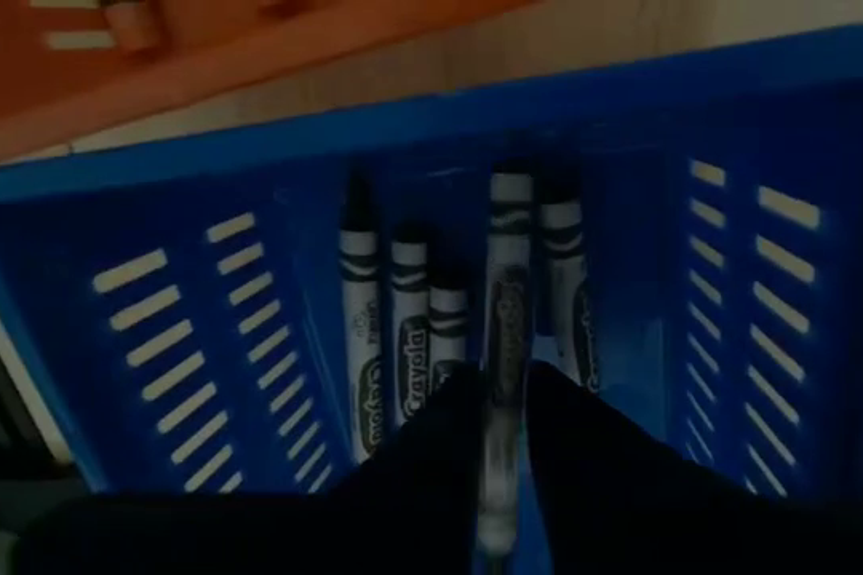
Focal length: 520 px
Input: How far does the camera sit from the blue basket located at <806, 130>?
A: 32 millimetres
B: 58 millimetres
C: 103 millimetres
Output: B
Input: Hey, is the grey-white crayon located at <507, 288> within 40 millimetres of your fingertips right now?
A: No
B: Yes
Output: B
Input: Which direction, left or right, aligns the end effector with the blue basket located at <806, 130>?
A: right
B: left
Output: A
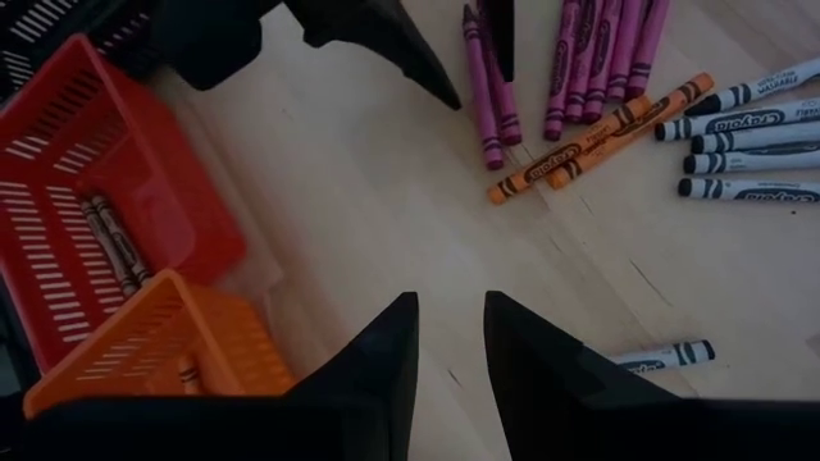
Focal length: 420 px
Input: How far does the camera sit from the single grey-white crayon located at <660, 355>?
A: 52 millimetres
B: 97 millimetres
C: 182 millimetres
D: 28 millimetres
Output: C
Input: Which direction, left or right, aligns the end effector with the single grey-white crayon located at <660, 355>?
A: right
B: left
Output: A
